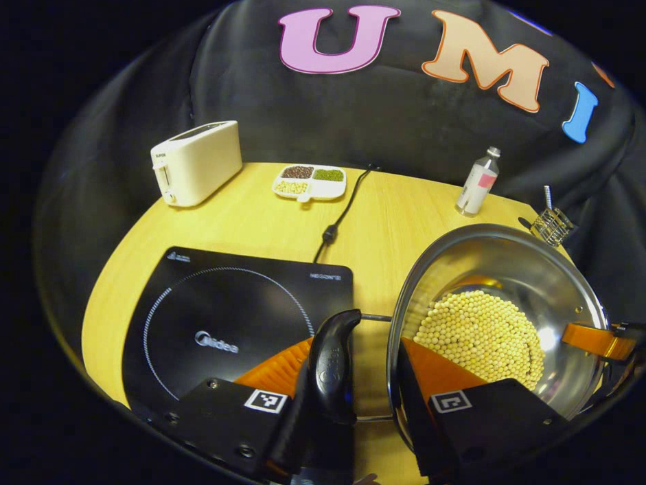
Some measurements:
Question: How far away from the viewer does pixel (257, 279) sit, in cm?
Answer: 23.1

Question: Estimate how far pixel (454, 114) lies from pixel (226, 214) in the physical scene. Use cm.
Answer: 57.8

Question: What distance is pixel (226, 214) from the camera at, in cm?
Answer: 40.1

